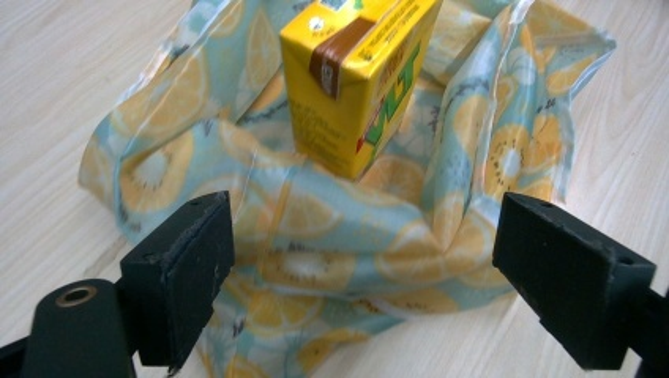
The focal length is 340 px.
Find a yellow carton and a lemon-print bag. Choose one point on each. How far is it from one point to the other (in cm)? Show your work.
Yellow carton: pixel (354, 41), depth ≈ 12.6 cm
Lemon-print bag: pixel (363, 252), depth ≈ 13.2 cm
Difference in the image plane ≈ 7.9 cm
Depth difference = 13.2 - 12.6 = 0.6 cm
Straight-line distance = sqrt(difference in the image plane^2 + depth difference^2) = sqrt(7.9^2 + 0.6^2) = 7.9 cm
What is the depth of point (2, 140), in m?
0.23
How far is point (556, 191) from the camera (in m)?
0.20
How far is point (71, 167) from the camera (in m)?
0.22
